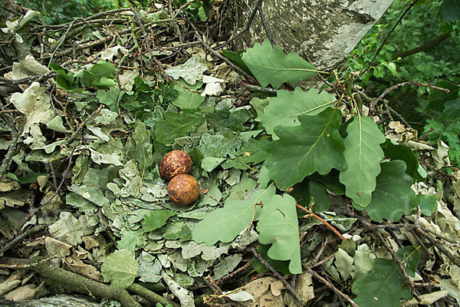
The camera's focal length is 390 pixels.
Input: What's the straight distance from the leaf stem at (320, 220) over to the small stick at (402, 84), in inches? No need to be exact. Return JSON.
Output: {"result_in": 9}
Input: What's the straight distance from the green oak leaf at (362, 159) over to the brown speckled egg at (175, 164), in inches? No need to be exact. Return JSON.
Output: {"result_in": 10}
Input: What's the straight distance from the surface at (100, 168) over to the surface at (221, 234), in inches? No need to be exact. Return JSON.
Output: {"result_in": 8}
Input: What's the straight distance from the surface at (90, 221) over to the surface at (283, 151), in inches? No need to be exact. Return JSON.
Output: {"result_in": 11}
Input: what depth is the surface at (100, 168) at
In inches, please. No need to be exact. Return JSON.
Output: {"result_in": 22}
